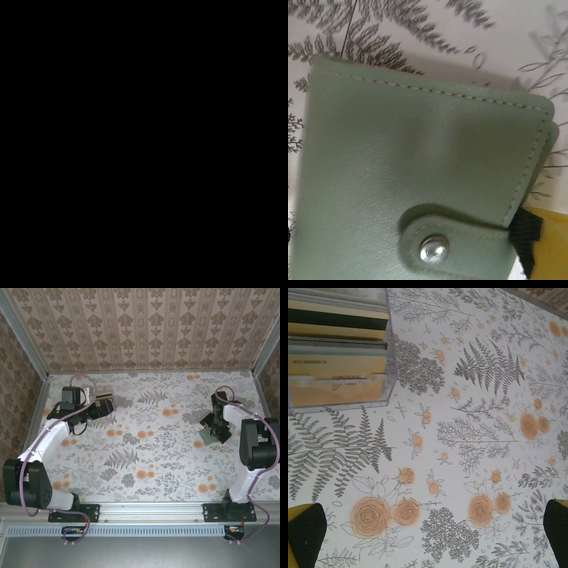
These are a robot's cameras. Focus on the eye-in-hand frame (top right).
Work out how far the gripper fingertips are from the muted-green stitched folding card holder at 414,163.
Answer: 2.7 centimeters in a straight line.
